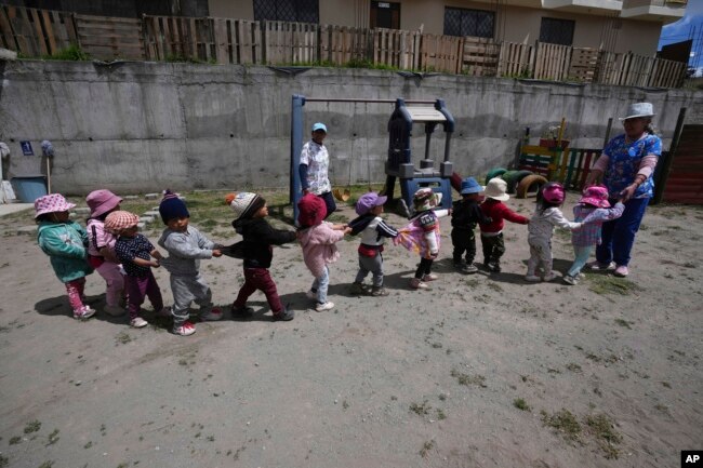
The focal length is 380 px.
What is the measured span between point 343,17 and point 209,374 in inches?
531

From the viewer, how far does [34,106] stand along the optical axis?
847 cm

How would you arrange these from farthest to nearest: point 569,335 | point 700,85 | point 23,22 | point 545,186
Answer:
point 700,85 > point 23,22 > point 545,186 > point 569,335

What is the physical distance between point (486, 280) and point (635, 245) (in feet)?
11.0

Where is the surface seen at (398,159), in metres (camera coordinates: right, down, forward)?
(1.00, -1.58, 7.96)

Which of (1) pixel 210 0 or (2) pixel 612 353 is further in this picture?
(1) pixel 210 0

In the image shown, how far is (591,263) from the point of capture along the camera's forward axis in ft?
18.1

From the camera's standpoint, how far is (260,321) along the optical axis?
4008 millimetres

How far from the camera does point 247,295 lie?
3979mm

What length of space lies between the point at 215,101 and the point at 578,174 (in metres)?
9.92

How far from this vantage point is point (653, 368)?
3291mm

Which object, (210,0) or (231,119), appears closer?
(231,119)

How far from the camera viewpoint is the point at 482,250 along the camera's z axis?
5.70 metres

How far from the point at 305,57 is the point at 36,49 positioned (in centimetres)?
619

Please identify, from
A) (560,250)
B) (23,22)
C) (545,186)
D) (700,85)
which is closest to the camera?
(545,186)

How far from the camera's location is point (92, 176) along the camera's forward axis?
9156 mm

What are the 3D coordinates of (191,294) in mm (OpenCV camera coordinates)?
(-1566, 595, 3691)

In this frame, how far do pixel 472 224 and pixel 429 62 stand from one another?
835 cm

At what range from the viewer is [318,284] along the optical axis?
4.17 m

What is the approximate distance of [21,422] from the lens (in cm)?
268

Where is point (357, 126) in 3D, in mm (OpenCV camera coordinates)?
(167, -3012, 10578)

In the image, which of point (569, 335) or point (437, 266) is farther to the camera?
point (437, 266)

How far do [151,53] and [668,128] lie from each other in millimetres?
18161
